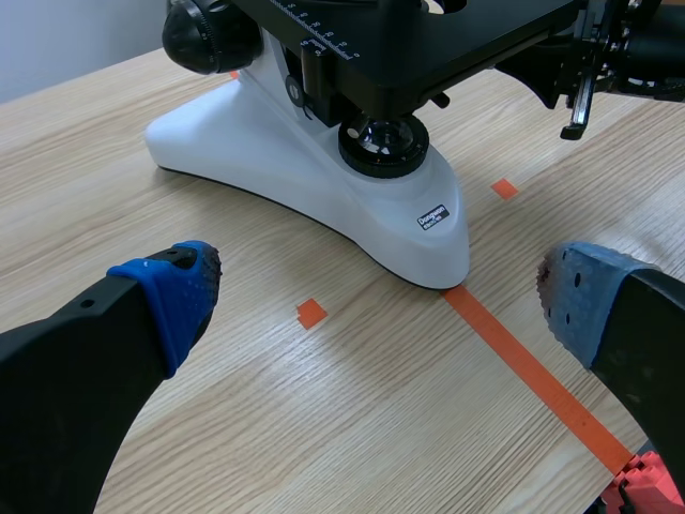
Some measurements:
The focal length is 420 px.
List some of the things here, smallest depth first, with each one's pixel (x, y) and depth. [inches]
- red plastic block: [650, 487], 9.4 in
- orange tape: [612, 454], 10.5 in
- white microscope: [318, 121], 12.2 in
- orange tape: [310, 313], 12.5 in
- orange tape: [503, 187], 15.3 in

